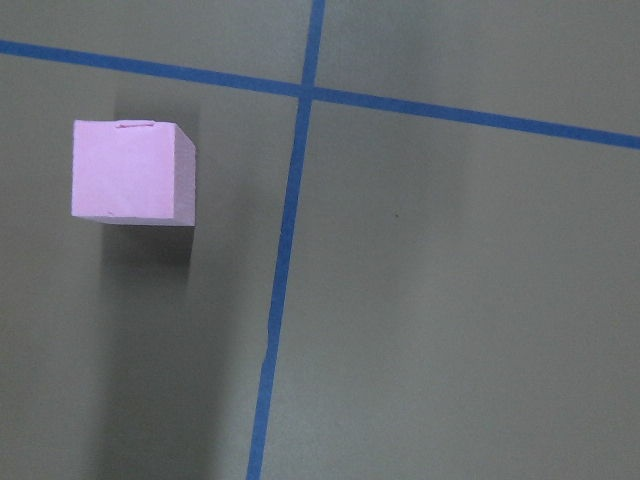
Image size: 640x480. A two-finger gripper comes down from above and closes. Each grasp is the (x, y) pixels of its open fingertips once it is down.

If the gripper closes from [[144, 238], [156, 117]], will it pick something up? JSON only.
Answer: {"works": true}

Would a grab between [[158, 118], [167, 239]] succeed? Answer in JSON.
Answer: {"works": true}

